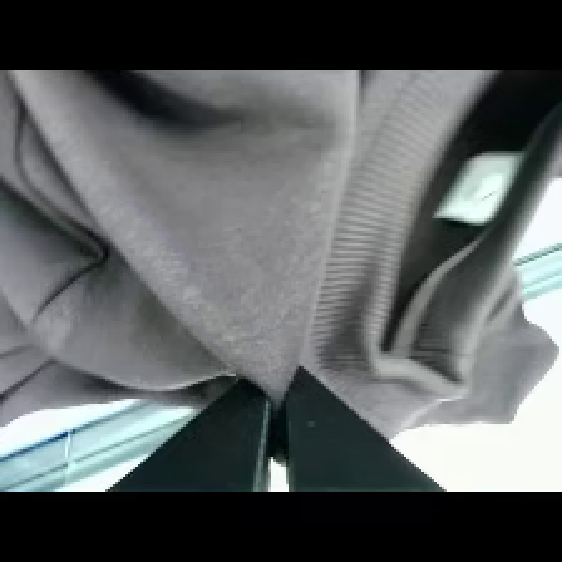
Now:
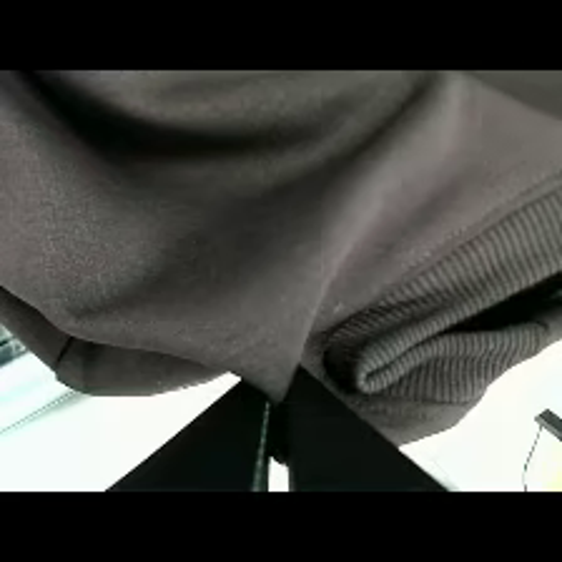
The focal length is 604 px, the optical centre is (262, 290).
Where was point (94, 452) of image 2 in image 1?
out of view
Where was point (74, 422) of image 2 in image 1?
out of view
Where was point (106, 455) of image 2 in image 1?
out of view
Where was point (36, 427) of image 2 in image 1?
out of view
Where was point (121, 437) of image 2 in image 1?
out of view
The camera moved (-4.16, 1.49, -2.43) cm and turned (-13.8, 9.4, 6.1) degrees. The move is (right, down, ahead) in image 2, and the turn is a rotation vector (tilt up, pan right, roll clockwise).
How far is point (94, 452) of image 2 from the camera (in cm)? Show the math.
Same point in image 1: out of view, so can't triangulate
Depth: about 37.4 cm
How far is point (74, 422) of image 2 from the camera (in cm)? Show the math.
Same point in image 1: out of view, so can't triangulate
Depth: about 36.2 cm
